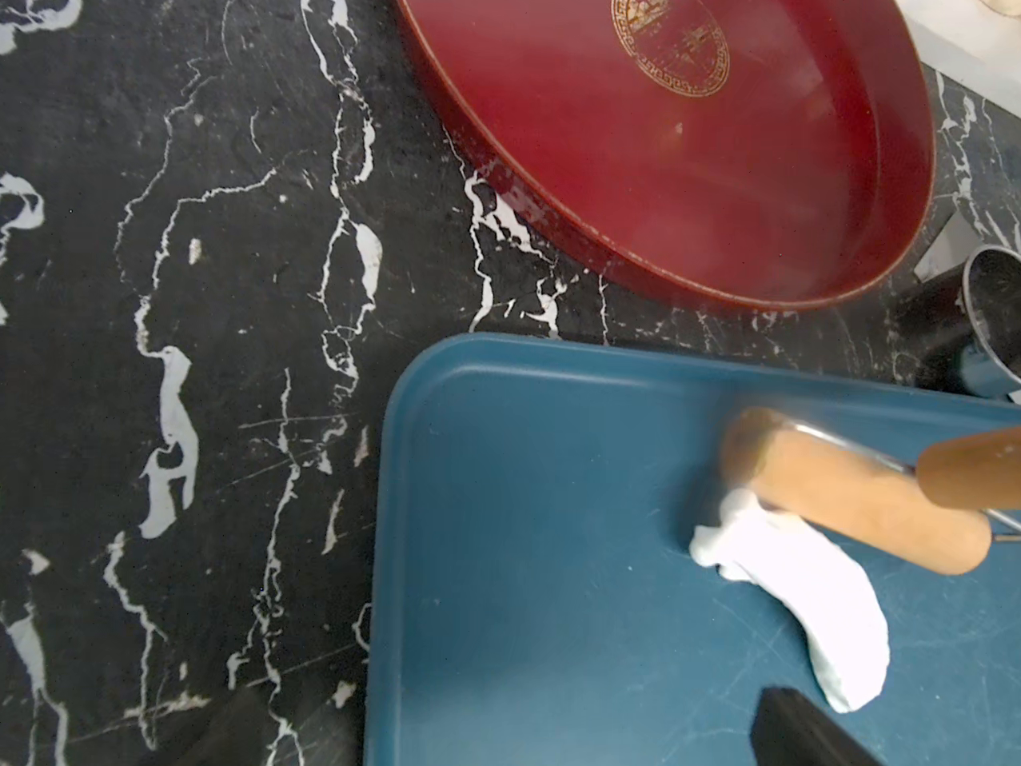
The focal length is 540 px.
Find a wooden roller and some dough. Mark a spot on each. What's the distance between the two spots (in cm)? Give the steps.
Wooden roller: at (849, 494), depth ~ 18.7 cm
Dough: at (799, 595), depth ~ 19.5 cm
Gap across the image ~ 3.8 cm
Depth gap = 19.5 - 18.7 = 0.8 cm
Total distance = sqrt(gap across the image**2 + depth gap**2) = sqrt(3.8**2 + 0.8**2) = 3.9 cm
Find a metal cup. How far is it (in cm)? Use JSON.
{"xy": [1009, 320], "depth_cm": 27.9}
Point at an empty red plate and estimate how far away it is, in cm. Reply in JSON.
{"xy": [715, 153], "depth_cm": 26.2}
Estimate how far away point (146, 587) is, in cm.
14.4
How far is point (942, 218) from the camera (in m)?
0.321
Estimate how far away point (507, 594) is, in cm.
17.5
